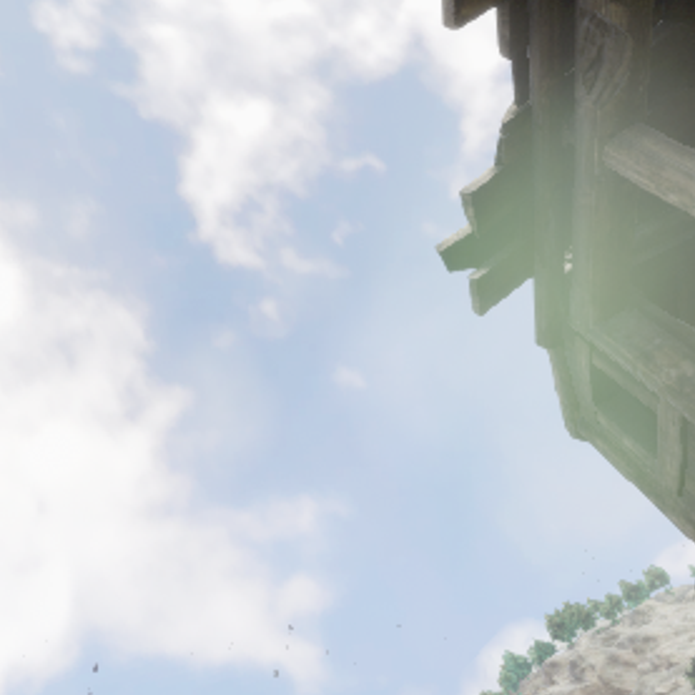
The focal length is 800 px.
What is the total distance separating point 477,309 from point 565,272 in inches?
51.0

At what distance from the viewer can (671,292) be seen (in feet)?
34.3

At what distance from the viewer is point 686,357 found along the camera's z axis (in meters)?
7.85

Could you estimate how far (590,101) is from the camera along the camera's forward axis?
677cm

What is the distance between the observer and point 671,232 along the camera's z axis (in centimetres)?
915

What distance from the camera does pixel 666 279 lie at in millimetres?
9353

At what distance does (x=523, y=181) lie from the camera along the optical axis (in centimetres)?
777

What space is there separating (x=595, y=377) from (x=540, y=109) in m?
3.51

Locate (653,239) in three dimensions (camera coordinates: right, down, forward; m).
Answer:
(3.31, -1.14, 9.11)

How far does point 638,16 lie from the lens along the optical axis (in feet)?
20.5

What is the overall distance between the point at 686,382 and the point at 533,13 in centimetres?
358

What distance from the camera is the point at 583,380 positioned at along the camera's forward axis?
959 cm

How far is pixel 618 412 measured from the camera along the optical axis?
960cm

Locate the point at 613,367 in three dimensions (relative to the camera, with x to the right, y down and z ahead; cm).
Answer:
(285, 26, 893)

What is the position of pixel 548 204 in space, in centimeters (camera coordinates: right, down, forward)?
(188, -133, 790)
